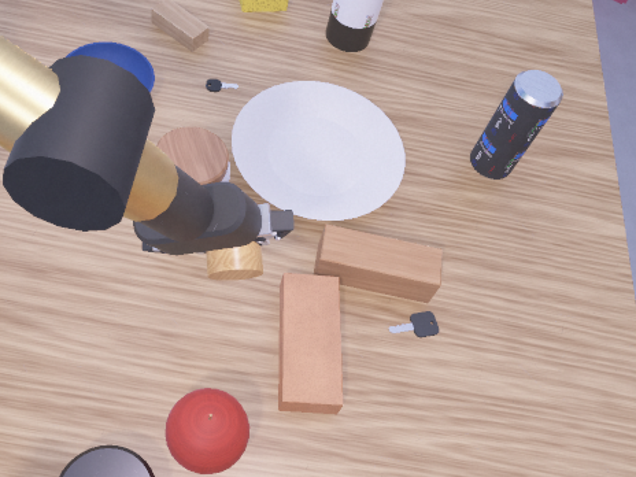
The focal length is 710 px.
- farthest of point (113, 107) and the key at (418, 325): key at (418, 325)
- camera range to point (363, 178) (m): 0.829
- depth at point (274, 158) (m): 0.822
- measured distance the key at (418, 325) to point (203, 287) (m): 0.226
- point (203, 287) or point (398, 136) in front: point (203, 287)
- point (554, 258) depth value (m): 0.828
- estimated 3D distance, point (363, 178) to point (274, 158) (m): 0.105
